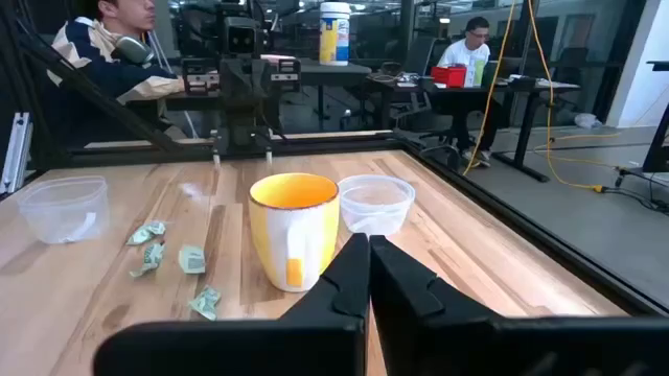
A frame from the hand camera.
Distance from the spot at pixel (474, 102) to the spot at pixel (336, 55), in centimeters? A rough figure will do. It's about 195 cm.
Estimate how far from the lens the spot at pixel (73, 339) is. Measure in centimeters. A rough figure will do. Around 29 cm.
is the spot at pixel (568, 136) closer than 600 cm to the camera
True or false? True.
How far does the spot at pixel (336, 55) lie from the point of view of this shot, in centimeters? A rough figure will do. Close to 127 cm.
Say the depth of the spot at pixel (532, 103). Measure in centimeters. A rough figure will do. Looks like 305 cm.
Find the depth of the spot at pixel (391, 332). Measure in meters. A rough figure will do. About 0.08 m from the camera.
